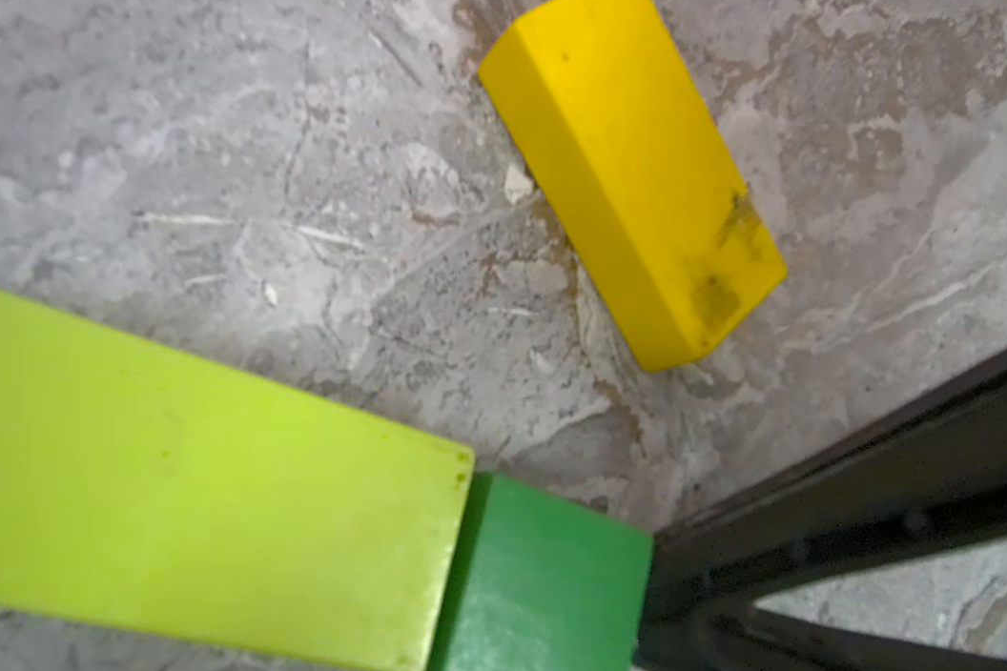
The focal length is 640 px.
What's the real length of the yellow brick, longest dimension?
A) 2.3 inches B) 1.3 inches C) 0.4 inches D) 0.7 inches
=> A
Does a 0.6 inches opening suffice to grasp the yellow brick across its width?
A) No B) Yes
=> A
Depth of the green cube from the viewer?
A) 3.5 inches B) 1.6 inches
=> A
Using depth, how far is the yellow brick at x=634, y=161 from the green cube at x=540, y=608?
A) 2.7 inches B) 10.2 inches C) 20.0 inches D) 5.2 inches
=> A
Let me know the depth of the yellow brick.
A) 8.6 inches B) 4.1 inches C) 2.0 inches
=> B
